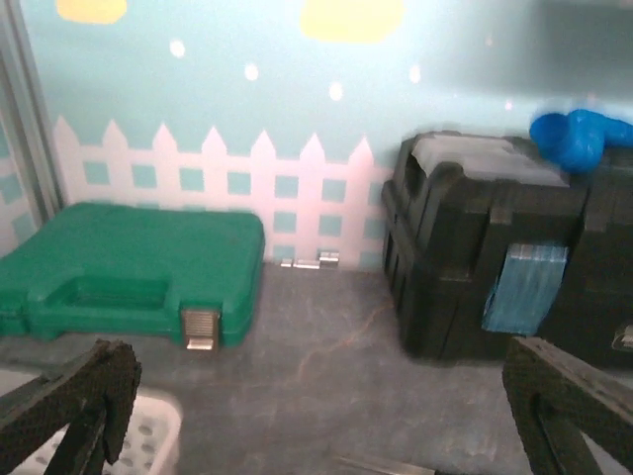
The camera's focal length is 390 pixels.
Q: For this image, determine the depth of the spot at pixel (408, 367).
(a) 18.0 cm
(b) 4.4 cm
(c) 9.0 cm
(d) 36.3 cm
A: d
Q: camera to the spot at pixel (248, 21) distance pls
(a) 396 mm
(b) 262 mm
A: a
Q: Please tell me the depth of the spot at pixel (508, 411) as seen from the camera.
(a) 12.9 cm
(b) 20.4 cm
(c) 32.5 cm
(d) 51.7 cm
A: c
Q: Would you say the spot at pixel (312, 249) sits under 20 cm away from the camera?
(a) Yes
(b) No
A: b
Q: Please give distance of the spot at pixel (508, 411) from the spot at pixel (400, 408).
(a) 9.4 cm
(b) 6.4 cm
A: a
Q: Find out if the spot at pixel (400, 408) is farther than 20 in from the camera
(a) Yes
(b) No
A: b
